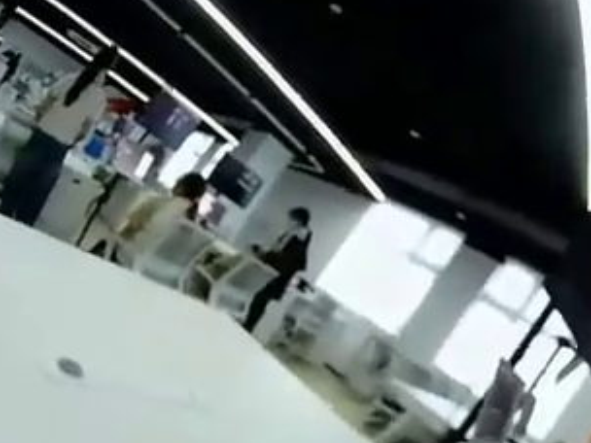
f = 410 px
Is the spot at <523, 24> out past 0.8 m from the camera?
yes
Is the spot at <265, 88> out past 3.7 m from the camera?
yes
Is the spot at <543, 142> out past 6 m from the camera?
no
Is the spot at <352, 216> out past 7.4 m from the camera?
no
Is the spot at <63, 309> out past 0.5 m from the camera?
yes
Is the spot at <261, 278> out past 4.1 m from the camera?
no
